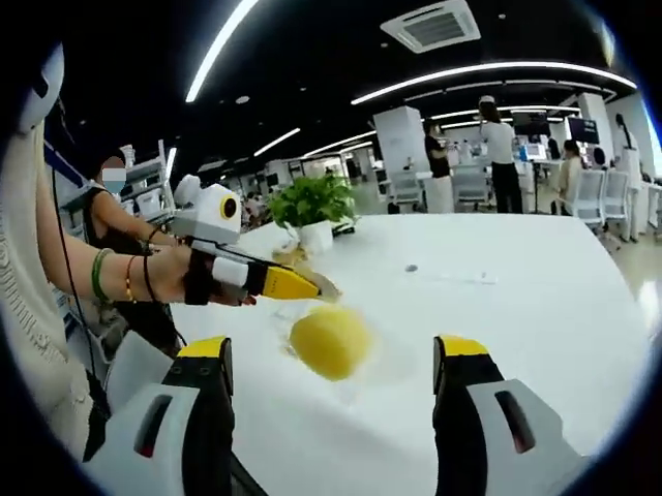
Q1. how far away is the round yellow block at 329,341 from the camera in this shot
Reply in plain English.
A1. Around 18.2 centimetres.

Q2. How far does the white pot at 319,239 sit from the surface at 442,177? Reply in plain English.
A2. They're about 223.8 centimetres apart.

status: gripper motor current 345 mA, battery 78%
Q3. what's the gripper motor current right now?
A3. 345 mA

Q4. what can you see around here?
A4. a white table with a round yellow thing and a potted plant on it, a handheld gripper, and people and chairs in an office.

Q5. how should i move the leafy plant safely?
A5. hold it by the pot with a steady grip and keep it upright so the leaves don't get crushed.

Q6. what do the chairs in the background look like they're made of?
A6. probably plastic and mesh

